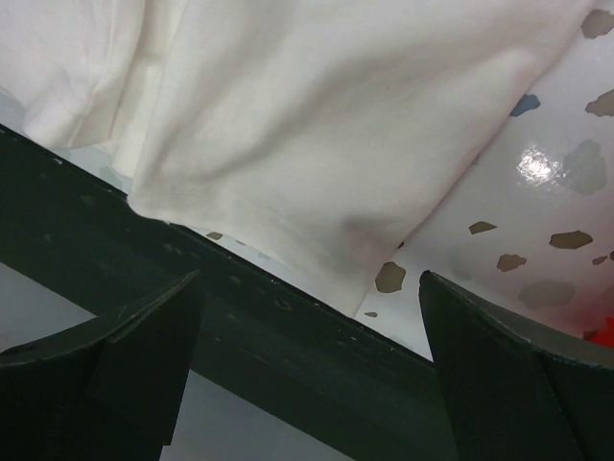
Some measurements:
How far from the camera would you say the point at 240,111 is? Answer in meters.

~0.144m.

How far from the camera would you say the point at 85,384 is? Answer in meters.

~0.072m.

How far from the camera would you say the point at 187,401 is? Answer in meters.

~0.288m.

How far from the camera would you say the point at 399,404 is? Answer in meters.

~0.218m.

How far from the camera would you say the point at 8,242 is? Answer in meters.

~0.245m.

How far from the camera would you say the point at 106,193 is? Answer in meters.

~0.201m.

